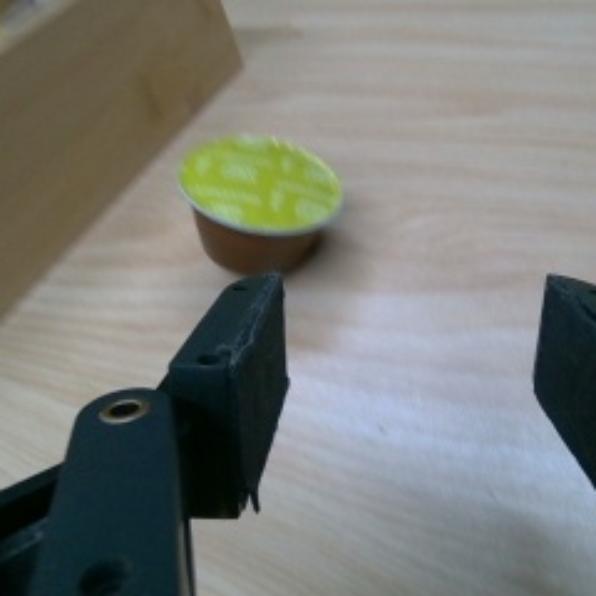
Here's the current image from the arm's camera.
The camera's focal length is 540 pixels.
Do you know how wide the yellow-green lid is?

2.0 inches.

